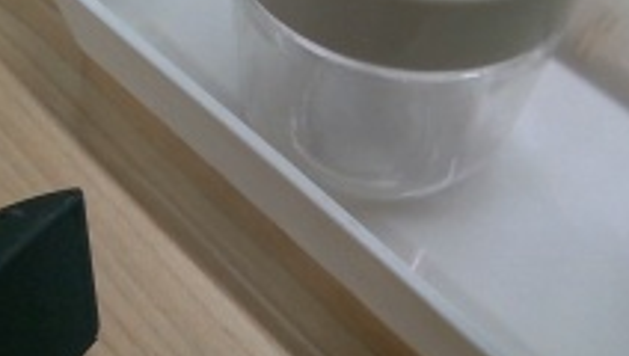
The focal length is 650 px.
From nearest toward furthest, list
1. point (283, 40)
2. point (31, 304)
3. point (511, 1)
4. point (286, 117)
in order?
point (31, 304) < point (511, 1) < point (283, 40) < point (286, 117)

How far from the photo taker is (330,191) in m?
0.192

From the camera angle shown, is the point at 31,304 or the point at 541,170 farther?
the point at 541,170

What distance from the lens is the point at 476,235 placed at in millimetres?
189

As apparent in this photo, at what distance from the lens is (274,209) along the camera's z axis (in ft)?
0.553

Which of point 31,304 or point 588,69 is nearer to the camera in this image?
point 31,304

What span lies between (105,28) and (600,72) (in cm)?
16.0

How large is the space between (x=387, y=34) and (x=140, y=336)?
0.339ft

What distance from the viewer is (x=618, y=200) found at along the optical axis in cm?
19.7

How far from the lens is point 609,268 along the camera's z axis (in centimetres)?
18.5

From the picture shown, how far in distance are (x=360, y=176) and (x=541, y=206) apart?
5.8 centimetres

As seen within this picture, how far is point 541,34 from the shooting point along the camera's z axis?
12.9cm

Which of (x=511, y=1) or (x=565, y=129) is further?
(x=565, y=129)

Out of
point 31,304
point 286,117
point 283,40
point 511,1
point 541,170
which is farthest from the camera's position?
point 541,170

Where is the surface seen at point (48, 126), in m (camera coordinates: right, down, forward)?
(-0.082, -0.016, 0.202)

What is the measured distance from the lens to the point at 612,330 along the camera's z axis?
0.176m

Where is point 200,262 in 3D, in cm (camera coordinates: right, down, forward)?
(-3.2, 2.4, 18.1)

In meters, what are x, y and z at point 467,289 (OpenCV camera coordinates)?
(0.043, 0.031, 0.180)

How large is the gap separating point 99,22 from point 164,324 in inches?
3.15

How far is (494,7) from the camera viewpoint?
0.116 metres

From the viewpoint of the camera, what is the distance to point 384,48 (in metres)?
0.122

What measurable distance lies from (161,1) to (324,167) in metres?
0.093
